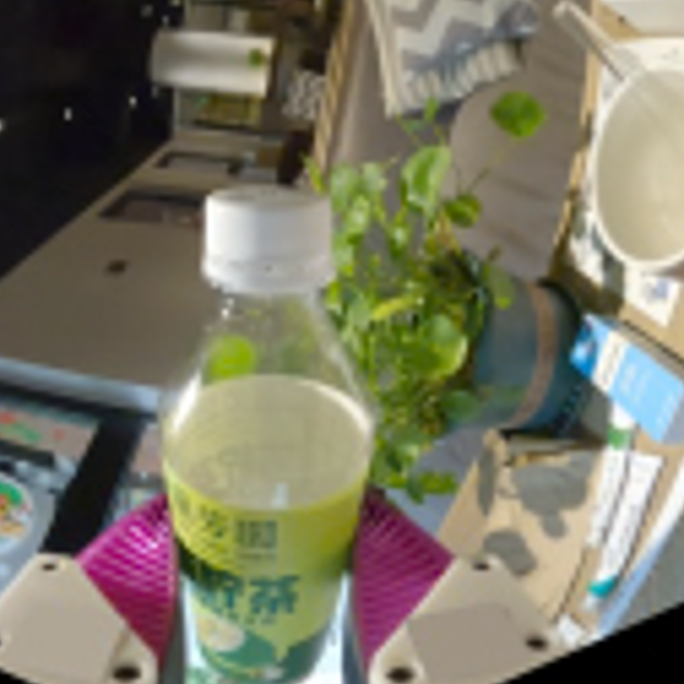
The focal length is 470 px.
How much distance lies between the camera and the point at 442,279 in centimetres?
33.7

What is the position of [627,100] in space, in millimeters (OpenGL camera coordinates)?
(136, 104, -164)

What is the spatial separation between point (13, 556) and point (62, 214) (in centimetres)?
280.0

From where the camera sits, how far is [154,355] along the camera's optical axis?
6.190ft

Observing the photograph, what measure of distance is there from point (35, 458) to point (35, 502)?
0.205 meters

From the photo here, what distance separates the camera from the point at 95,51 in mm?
3082

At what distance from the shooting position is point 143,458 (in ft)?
4.969

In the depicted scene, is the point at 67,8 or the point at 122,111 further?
the point at 122,111

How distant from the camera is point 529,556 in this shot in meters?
0.341

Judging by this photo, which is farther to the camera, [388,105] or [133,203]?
[133,203]

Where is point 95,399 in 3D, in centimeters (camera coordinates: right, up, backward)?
(-95.9, -24.0, -167.9)

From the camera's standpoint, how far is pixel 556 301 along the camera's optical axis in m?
0.355

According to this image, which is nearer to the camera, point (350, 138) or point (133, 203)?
point (350, 138)

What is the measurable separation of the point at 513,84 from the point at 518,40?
10.6cm

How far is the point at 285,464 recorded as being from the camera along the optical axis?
0.096m

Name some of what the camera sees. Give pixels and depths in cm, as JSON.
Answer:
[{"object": "leafy green potted plant", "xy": [409, 274], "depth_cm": 32.9}, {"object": "chevron-patterned grey-and-white cushion", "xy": [458, 2], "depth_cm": 81.3}]

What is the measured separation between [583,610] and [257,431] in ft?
1.078

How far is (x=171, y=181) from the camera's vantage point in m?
4.531
